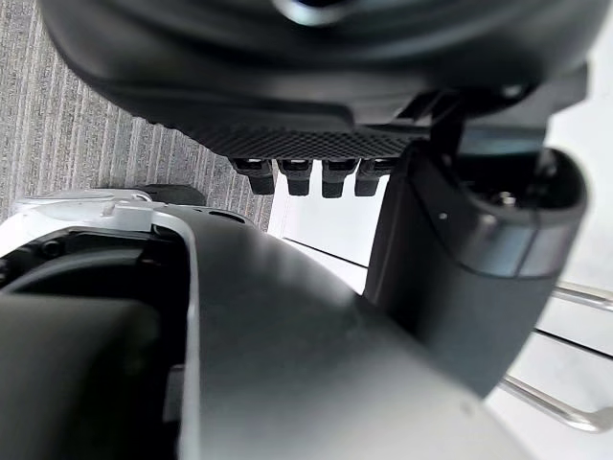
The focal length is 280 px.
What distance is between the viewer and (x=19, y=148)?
0.445 meters

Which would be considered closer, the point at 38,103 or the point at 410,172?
the point at 410,172

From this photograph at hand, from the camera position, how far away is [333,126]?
0.062m

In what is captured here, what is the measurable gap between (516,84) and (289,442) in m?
0.065

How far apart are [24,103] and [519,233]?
67.9 cm

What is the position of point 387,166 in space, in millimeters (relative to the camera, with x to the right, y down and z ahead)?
(25, -31, 113)

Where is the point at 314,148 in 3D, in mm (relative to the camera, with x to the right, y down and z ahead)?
(-3, -28, 82)

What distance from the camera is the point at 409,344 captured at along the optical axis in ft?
0.179

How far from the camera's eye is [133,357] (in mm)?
49

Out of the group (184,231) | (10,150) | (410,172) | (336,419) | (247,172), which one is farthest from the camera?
(10,150)

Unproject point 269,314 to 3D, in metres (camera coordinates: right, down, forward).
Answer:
(-0.010, 0.013, 0.054)

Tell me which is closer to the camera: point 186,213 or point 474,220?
point 474,220

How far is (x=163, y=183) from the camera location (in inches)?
21.78

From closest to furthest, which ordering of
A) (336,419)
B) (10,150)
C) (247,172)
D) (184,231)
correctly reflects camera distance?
(336,419)
(184,231)
(247,172)
(10,150)

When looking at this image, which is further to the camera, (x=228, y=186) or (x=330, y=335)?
(x=228, y=186)

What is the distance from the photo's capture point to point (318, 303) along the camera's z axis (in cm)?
5.8

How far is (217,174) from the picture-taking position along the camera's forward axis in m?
0.599

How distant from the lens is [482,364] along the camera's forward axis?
0.197 feet

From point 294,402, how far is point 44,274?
3.73 inches

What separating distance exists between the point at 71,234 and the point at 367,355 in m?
0.118

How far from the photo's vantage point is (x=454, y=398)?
0.149 ft

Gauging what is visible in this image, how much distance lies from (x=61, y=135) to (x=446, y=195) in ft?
2.110

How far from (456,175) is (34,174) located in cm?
65.3
